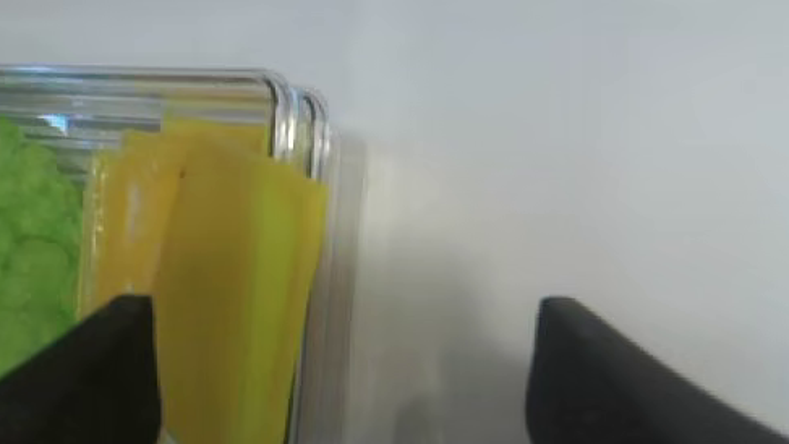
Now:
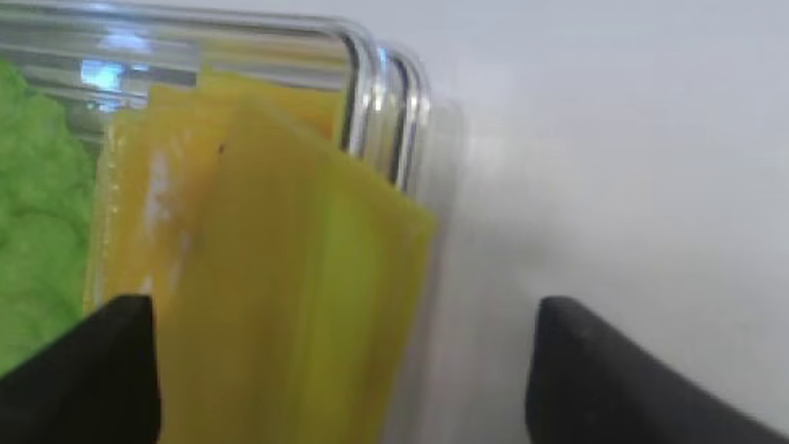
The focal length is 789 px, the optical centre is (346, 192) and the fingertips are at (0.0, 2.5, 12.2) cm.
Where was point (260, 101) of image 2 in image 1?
[210, 136]
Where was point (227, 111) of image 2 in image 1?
[185, 144]
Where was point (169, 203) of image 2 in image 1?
[143, 220]
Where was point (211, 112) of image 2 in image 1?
[172, 146]
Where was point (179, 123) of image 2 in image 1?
[148, 156]
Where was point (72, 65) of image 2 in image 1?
[59, 121]
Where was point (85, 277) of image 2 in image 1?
[77, 287]
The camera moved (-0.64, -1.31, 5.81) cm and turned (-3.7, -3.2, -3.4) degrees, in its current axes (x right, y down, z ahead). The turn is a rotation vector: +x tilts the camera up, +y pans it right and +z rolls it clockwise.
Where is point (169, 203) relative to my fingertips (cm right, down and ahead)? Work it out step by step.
Match in image 1: (143, 220)
Lens distortion: small
Corrected for the turn = (143, 220) rotated by (3.7, 3.2, 3.4) degrees = (190, 158)
Shift in y = 158 - 203 = -45 px
Pixels from centre = 158 - 192 = -34 px
Depth = (focal length * move down - pixels from centre * move ahead) / shift = (789 * (-1.31) - (-34) * 5.81) / (-45) = (-1033.59 - (-197.54)) / (-45) = -836.05 / (-45) = 18.6 cm
Right of the camera = (x - centre x) * depth / focal length = (169 - 346) * 18.6 / 789 = -4.2 cm
Down from the camera = (y - centre y) * depth / focal length = (203 - 192) * 18.6 / 789 = 0.3 cm
Offset = (right, down, depth) - fingertips = (-4.2, 0.3, 18.6) - (0.0, 2.5, 12.2) = (-4.2, -2.2, 6.4) cm
Between the fingers? no
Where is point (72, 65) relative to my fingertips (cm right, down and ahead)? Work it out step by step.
Match in image 1: (59, 121)
Lens distortion: small
Corrected for the turn = (59, 121) rotated by (3.7, 3.2, 3.4) degrees = (112, 56)
Shift in x = 112 - 72 = 40 px
Pixels from centre = 112 - 346 = -234 px
Depth = (focal length * move right - pixels from centre * move ahead) / shift = (789 * (-0.64) - (-234) * 5.81) / 40 = (-504.96 - (-1359.54)) / 40 = 854.58 / 40 = 21.4 cm
Right of the camera = (x - centre x) * depth / focal length = (72 - 346) * 21.4 / 789 = -7.4 cm
Down from the camera = (y - centre y) * depth / focal length = (65 - 192) * 21.4 / 789 = -3.4 cm
Offset = (right, down, depth) - fingertips = (-7.4, -3.4, 21.4) - (0.0, 2.5, 12.2) = (-7.4, -5.9, 9.2) cm
Between the fingers? no
